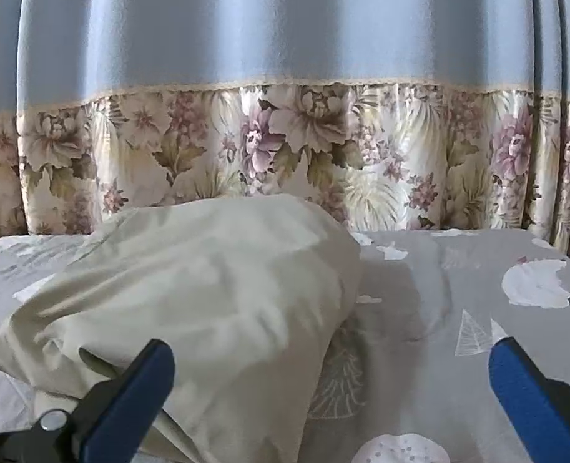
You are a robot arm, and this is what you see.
- Measure the spot at pixel (213, 356) to the spot at pixel (45, 254), straight line. [centimeters] Leave out the unit.
= 51.7
- Measure the spot at pixel (472, 168) to the spot at pixel (117, 423), straight line. [centimeters] Leave out the unit.
= 72.8
- Measure the spot at pixel (471, 246) to the spot at pixel (338, 53), straight line. [centimeters] Leave out the unit.
= 38.9
- Say whether the spot at pixel (338, 53) sits closer to the lens than the spot at pixel (469, 354) does. Return a boolean.
= false
